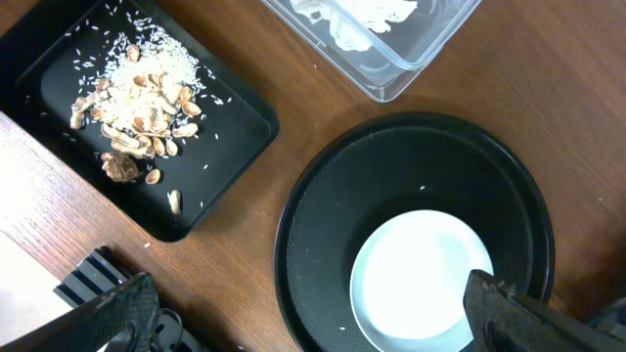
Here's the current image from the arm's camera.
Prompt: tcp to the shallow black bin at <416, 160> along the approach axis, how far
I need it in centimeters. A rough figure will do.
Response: roughly 31 centimeters

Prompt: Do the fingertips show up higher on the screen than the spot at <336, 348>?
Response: yes

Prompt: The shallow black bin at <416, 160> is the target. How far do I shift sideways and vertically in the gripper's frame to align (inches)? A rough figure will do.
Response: 5 inches right, then 4 inches down

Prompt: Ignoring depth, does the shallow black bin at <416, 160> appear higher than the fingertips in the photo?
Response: yes

